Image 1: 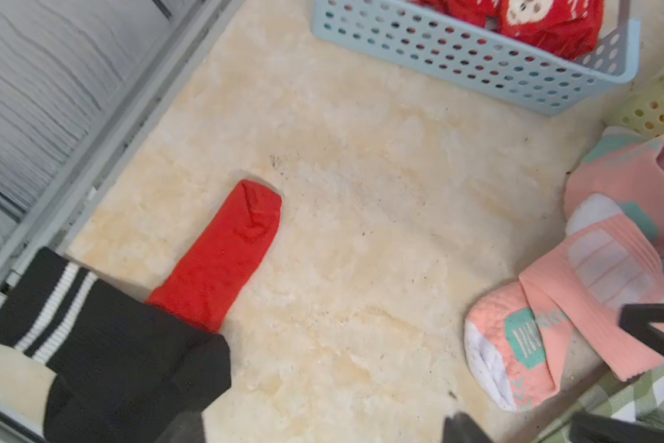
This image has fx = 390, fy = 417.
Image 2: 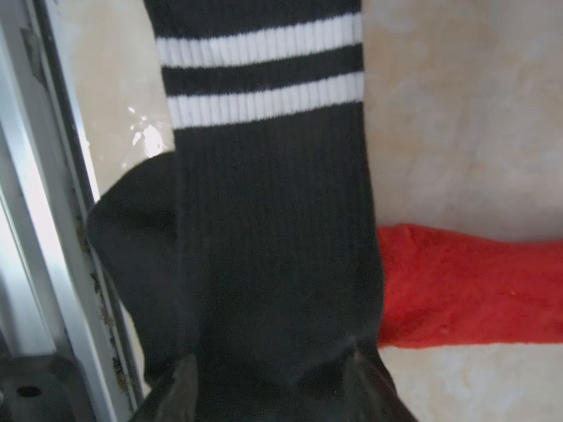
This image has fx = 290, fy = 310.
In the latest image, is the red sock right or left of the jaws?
right

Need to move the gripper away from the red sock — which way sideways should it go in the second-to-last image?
right

